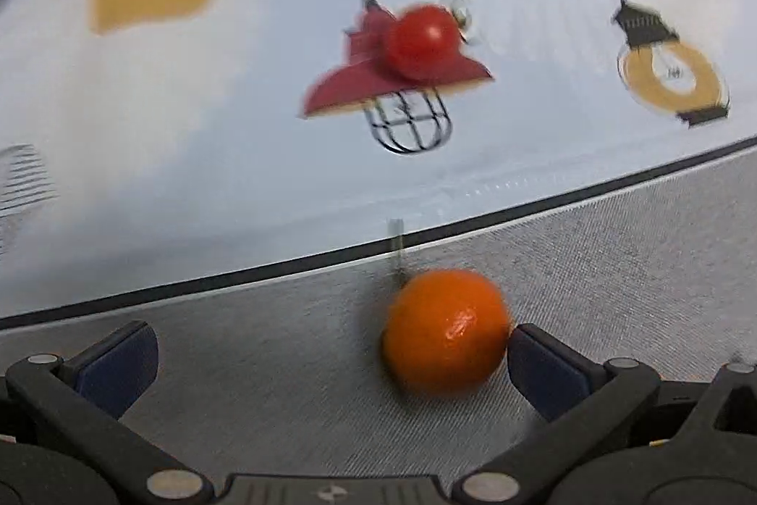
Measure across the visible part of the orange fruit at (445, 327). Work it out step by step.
Physical span ≈ 3.8 cm
Opposite edges: (444, 269), (448, 396)
Span in pixels = √((448 − 444)² + (396 − 269)²) = 127 px
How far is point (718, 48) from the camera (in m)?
0.23
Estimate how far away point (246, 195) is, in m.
0.20
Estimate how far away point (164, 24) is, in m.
0.23
